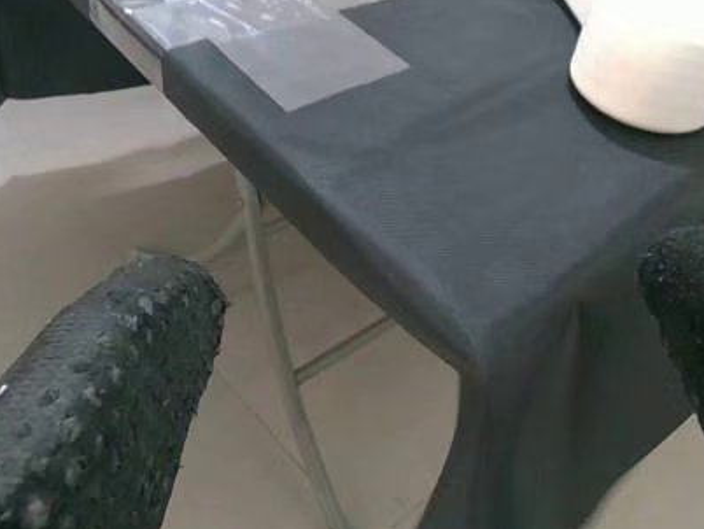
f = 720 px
Of point column 648, row 70 and point column 132, row 456, the shallower in depth is point column 132, row 456.
Relative to the camera, point column 573, row 104 sits at a depth of two hundred forty-seven millimetres.
Measured point to point, point column 648, row 70 and point column 340, row 128 are one hundred three millimetres apart.
Looking at point column 151, row 403 and point column 225, row 128, what sits nearer the lens is point column 151, row 403.
